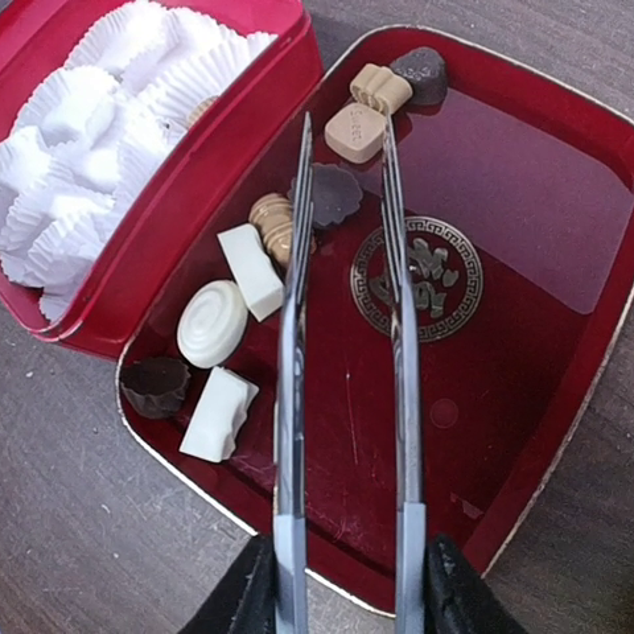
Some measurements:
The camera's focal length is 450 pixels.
Question: How far are the pincers' tips from the red tray at (550, 184)?
Answer: roughly 17.7 centimetres

